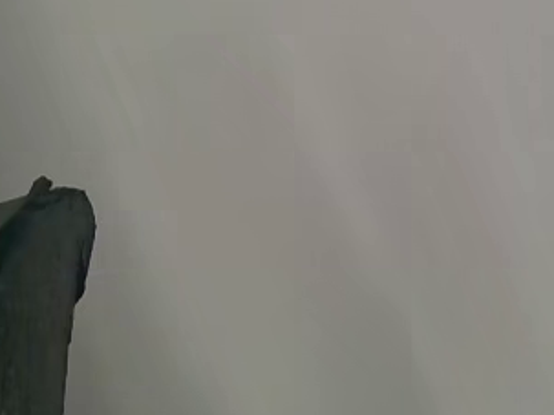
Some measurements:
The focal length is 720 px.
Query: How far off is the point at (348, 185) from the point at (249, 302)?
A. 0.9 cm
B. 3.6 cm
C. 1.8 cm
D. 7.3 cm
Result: B.
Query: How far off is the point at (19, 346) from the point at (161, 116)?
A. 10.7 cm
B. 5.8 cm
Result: A.
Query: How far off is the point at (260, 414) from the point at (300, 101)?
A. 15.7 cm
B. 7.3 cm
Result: B.
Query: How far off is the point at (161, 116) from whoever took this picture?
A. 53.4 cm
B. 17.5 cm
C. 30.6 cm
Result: B.
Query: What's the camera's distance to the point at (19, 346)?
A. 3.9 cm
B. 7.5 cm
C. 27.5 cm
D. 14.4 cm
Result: B.
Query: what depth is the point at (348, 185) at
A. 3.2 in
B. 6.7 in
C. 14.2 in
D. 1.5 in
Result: B.
